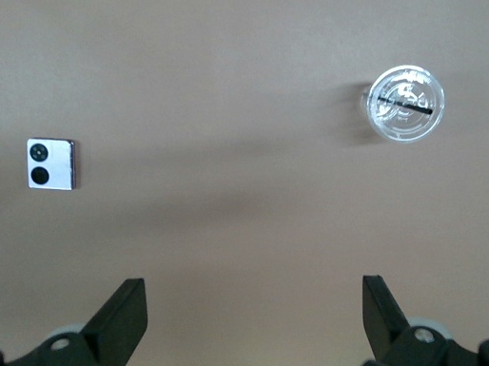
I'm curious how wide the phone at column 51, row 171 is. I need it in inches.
3.1
